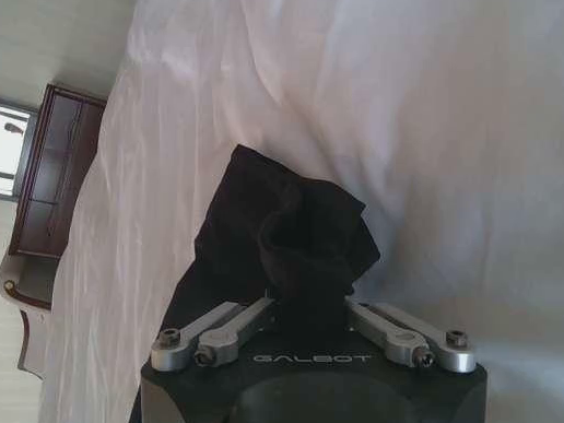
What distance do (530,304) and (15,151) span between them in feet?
11.601

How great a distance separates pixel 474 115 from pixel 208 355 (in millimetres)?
122

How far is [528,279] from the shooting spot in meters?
0.135

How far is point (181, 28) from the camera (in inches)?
21.64

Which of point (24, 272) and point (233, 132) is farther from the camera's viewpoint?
point (24, 272)

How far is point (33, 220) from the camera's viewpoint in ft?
9.196

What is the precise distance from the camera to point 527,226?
0.134 meters

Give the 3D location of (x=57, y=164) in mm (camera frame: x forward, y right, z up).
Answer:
(2752, -1462, 307)

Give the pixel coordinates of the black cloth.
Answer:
(297, 236)

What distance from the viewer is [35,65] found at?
2.931 meters

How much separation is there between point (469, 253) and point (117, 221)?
1.980ft

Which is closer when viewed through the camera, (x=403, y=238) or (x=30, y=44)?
(x=403, y=238)

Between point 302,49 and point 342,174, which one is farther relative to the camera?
point 302,49

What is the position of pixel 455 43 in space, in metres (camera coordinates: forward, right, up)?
(0.163, 0.067, 0.065)

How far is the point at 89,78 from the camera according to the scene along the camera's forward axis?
309.6 centimetres

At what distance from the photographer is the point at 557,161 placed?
0.127 m

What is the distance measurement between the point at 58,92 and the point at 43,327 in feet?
6.149

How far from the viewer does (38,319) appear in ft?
10.971
